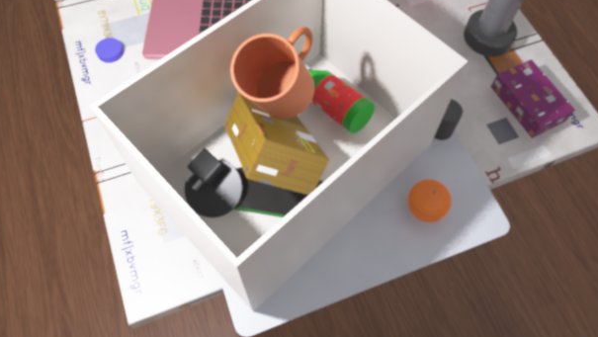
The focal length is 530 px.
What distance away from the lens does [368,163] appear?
0.643 m

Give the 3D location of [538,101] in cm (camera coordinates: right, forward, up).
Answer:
(39.4, 84.6, 11.1)

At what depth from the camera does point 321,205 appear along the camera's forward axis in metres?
0.618

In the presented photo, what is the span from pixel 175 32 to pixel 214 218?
35.9 centimetres

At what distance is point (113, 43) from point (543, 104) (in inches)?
28.85

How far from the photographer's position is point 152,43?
36.51 inches

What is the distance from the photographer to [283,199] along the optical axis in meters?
0.799

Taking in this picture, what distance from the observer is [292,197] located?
801 millimetres

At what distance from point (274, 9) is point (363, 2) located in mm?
126

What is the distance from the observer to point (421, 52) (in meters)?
0.708

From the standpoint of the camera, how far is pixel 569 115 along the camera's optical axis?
849 mm

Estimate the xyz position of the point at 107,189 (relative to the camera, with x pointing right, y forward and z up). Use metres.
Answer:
(-0.287, 0.820, -0.030)

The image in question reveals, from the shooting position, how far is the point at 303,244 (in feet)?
2.254

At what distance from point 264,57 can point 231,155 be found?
0.185m

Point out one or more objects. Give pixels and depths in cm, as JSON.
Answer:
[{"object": "cap", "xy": [109, 49], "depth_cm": 91.9}, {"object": "bottle", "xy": [340, 101], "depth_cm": 81.3}]
